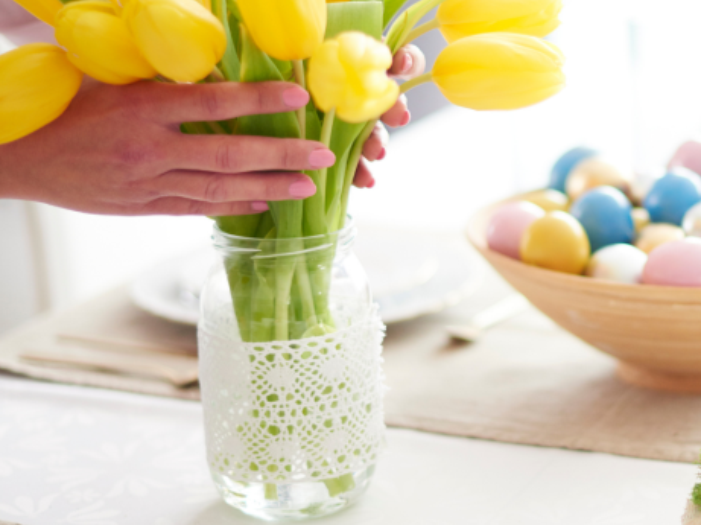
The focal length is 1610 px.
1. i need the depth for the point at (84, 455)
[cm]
101.5
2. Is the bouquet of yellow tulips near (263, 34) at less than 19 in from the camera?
Nope.
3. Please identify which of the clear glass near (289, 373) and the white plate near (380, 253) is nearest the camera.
clear glass
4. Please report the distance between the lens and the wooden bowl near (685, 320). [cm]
103.3
